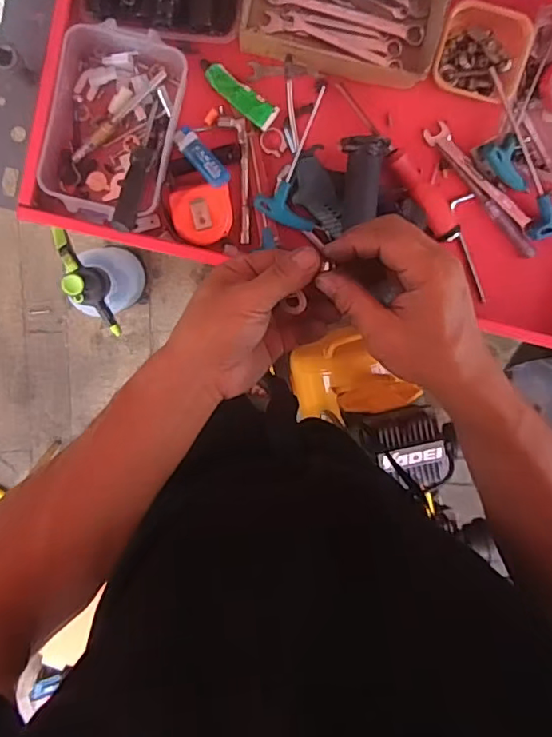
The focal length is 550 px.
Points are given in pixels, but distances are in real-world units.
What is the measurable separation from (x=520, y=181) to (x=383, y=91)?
0.18 m

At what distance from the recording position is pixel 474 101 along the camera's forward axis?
58.8 centimetres

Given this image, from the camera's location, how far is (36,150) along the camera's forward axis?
0.52 m

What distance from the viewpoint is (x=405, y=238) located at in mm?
338

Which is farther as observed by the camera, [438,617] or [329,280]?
[438,617]

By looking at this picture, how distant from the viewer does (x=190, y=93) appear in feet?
1.86

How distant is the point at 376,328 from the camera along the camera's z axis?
0.35 meters

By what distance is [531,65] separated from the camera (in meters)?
0.59

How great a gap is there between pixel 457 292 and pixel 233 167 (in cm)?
33.9

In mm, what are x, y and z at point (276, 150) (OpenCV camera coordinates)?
(-1, -242, 591)

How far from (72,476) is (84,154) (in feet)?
1.26

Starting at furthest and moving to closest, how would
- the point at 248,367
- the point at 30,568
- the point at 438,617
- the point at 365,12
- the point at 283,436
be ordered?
the point at 365,12, the point at 283,436, the point at 438,617, the point at 248,367, the point at 30,568

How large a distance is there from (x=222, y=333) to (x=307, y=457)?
181 mm

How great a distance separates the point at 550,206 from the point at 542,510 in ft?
1.27

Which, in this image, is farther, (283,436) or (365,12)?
(365,12)

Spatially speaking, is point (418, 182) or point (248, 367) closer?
point (248, 367)

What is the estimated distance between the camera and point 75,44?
51.7 centimetres

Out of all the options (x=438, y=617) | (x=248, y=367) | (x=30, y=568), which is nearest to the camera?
(x=30, y=568)

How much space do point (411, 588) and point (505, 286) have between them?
399mm

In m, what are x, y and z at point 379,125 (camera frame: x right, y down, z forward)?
(0.112, -0.269, 0.595)

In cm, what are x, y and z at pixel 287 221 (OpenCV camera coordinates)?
(1.1, -16.0, 58.5)

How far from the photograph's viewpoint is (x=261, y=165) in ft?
1.93

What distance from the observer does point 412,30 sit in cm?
56.4
